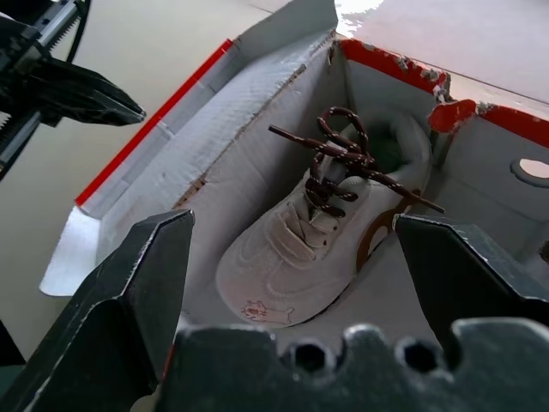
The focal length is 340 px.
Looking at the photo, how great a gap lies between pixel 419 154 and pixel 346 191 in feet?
0.159

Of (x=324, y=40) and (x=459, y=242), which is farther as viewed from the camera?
(x=324, y=40)

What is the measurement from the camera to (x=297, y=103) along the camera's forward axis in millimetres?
203

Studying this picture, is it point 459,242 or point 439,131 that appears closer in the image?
point 459,242

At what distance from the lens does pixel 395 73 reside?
0.185 m

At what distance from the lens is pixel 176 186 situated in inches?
7.33

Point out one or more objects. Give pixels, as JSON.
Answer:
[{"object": "loose dark laces", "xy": [347, 163]}]

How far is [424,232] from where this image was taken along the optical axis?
8.4 centimetres

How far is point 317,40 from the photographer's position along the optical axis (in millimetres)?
204

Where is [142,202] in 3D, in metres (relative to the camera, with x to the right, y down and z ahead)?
(-0.077, -0.002, 0.204)

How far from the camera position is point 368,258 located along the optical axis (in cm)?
19.4

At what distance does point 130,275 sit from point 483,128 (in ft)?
0.549

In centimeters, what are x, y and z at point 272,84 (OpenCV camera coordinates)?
(0.1, -7.2, 19.9)

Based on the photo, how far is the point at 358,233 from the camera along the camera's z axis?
0.580 feet

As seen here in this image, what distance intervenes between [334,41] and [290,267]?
13.7 cm

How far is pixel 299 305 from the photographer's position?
0.184 m

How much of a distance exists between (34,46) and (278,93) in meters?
0.142

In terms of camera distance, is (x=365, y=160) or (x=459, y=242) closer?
(x=459, y=242)
